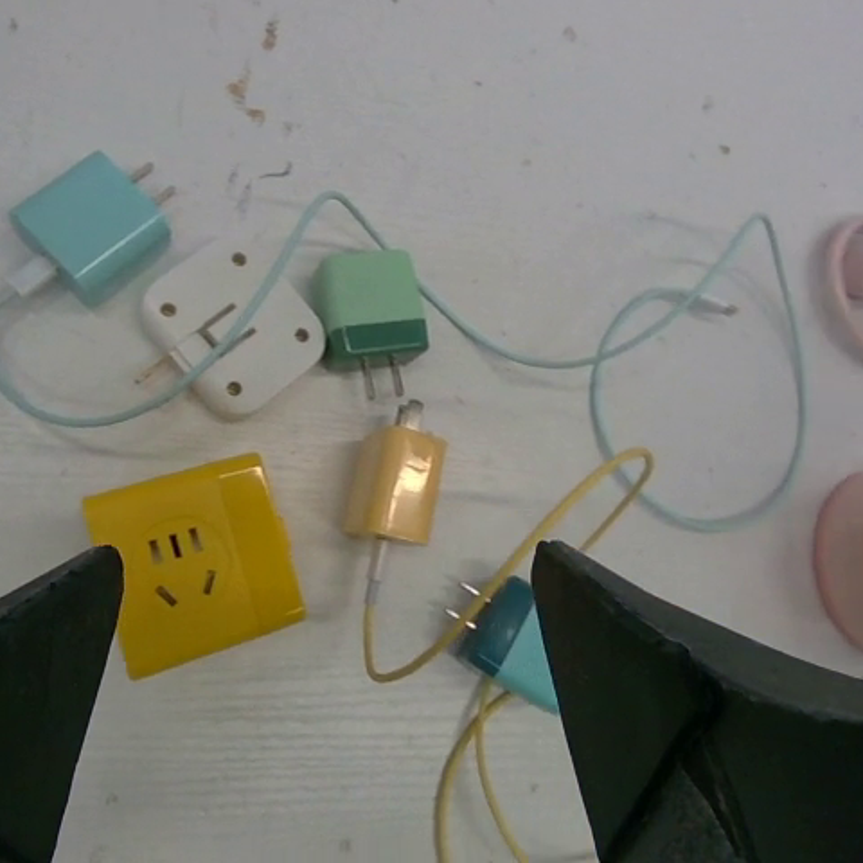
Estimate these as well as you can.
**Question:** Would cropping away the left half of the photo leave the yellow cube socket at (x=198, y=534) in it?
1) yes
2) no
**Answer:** 2

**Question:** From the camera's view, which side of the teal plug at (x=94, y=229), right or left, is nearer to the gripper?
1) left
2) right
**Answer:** 2

